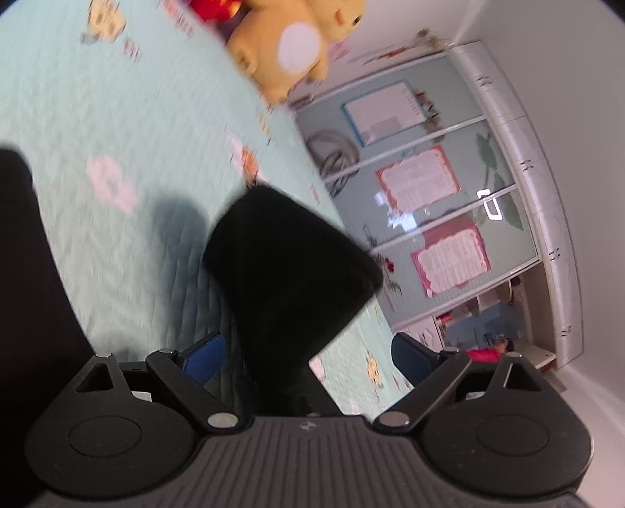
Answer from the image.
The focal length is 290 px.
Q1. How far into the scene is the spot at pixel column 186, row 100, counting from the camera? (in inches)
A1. 13.2 inches

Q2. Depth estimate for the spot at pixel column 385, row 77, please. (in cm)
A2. 197.7 centimeters

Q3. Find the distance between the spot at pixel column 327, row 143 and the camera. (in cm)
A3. 218.2 centimeters

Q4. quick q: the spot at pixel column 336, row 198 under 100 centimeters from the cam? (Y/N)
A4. N

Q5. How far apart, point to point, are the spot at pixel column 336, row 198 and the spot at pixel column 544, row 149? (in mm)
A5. 1946 millimeters

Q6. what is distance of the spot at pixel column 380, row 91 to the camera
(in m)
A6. 2.011 meters

